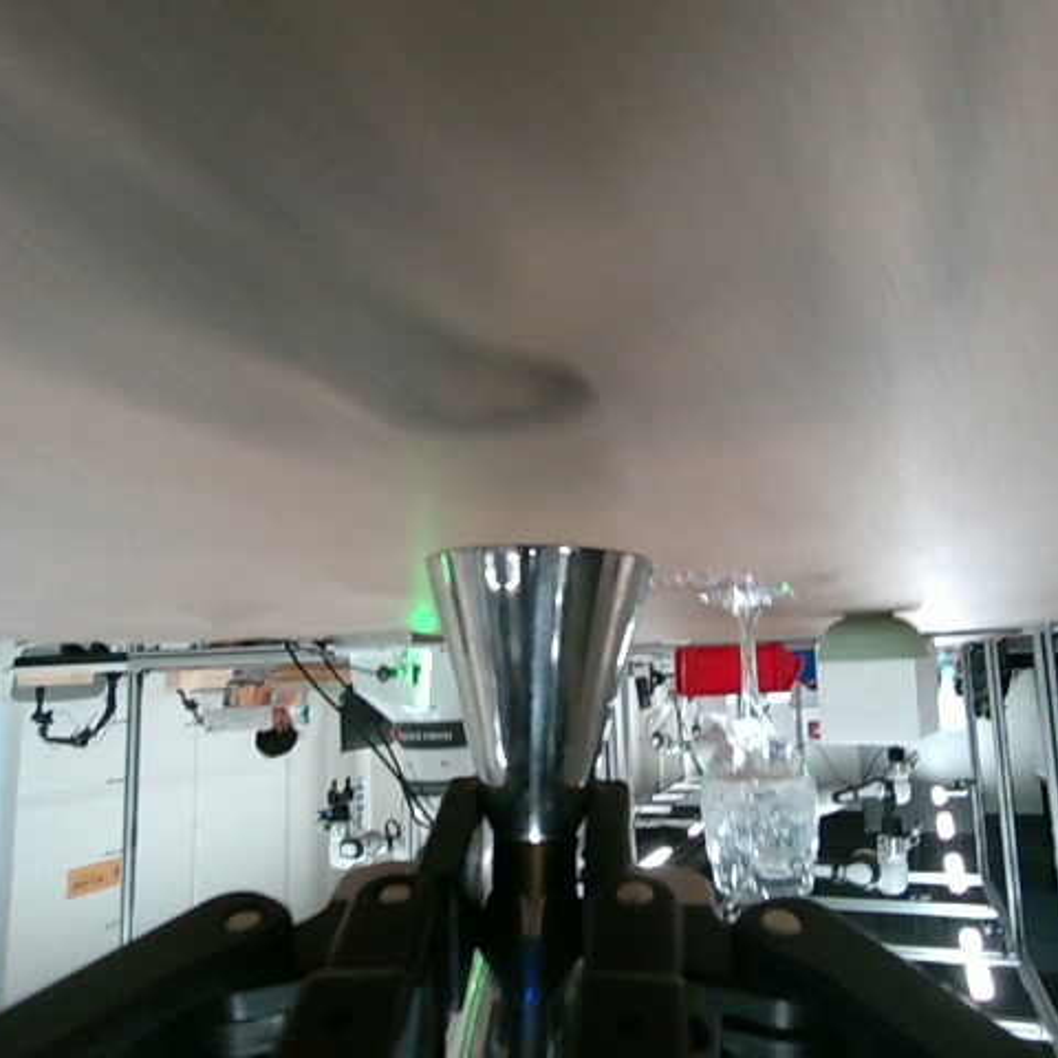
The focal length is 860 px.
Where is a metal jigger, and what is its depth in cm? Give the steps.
Pixel: (534, 616)
Opposite edges: (538, 545), (572, 967)
Span in pixels = sqrt((572 - 538)^2 + (967 - 545)^2) = 423 px
Real span: about 6.9 cm
Distance from the camera = focal length * real span / span in pixels = 860 * 6.9 / 423 = 14.0 cm
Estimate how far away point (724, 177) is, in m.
0.083
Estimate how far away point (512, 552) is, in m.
0.134
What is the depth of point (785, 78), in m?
0.068
